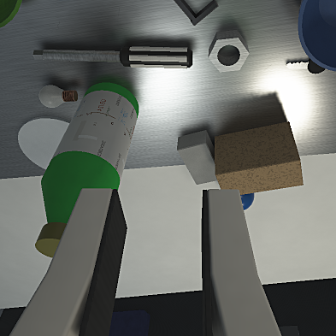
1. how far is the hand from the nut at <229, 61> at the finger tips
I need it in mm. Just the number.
225
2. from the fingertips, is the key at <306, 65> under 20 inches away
Yes
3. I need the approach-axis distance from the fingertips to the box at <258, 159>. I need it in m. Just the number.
0.167
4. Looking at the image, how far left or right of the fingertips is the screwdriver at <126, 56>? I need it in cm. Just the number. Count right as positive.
-5.2
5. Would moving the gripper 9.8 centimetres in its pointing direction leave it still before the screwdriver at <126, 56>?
Yes
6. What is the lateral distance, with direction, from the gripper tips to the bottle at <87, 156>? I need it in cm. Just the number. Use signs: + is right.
-7.5
